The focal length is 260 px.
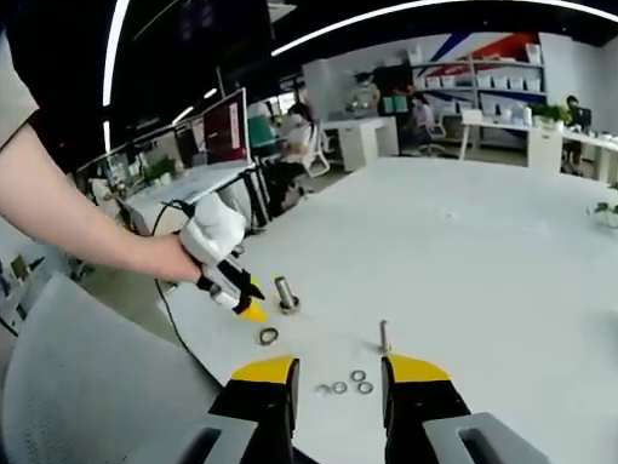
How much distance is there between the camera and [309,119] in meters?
2.702

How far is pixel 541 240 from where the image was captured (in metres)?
0.383

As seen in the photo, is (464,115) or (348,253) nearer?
(348,253)

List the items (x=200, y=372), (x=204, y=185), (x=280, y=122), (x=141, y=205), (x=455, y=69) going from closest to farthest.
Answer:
1. (x=200, y=372)
2. (x=204, y=185)
3. (x=141, y=205)
4. (x=280, y=122)
5. (x=455, y=69)

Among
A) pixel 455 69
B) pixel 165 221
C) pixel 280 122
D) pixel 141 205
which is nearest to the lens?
pixel 165 221

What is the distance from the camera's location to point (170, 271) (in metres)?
0.285

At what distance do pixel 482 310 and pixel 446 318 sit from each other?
6.1cm

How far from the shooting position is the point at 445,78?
13.413ft

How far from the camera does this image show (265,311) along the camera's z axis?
16.91 inches

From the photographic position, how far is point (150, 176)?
3.095 meters

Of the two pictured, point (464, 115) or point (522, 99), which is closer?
point (464, 115)

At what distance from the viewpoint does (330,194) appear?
883 millimetres

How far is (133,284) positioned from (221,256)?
284.5 centimetres

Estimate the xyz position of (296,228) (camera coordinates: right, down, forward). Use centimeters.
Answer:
(-3.4, -1.0, 70.3)

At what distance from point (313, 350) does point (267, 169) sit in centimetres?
265.0

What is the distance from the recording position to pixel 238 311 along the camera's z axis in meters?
0.351

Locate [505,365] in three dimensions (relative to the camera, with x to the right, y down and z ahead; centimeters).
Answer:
(23.9, 16.2, 21.3)

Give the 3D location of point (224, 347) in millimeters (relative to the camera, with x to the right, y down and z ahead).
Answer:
(-140, 184, 371)

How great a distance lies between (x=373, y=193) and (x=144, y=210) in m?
1.894

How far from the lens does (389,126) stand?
12.211ft

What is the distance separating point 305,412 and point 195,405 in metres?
0.154

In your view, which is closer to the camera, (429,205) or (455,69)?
(429,205)

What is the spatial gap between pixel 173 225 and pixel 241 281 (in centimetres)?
191.5
